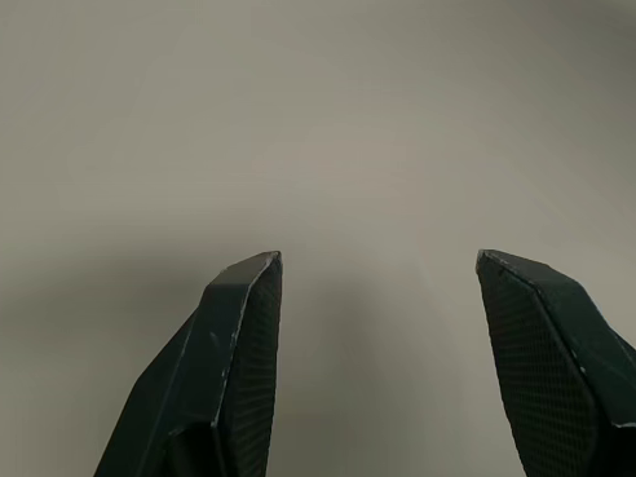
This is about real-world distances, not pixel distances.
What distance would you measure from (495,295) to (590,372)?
3.1 cm

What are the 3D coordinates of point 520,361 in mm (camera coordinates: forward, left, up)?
(79, -32, -19)

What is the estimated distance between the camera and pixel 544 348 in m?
0.070

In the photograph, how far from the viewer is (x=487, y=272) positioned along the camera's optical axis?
0.311 ft

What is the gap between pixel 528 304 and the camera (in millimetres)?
75

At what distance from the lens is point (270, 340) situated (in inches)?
3.33

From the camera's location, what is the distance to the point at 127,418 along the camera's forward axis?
64 millimetres

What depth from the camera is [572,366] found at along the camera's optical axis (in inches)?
2.48

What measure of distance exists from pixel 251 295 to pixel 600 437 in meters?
0.049

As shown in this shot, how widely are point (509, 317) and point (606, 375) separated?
23mm

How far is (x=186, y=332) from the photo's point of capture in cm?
7.1

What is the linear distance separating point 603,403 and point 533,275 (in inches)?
0.96

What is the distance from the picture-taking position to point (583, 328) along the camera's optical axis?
67 mm

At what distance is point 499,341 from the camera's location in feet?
0.293

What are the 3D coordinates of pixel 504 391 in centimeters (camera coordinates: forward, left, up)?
(8.7, -3.2, -2.6)

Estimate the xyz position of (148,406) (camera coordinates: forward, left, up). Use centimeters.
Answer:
(6.4, 2.1, -2.1)
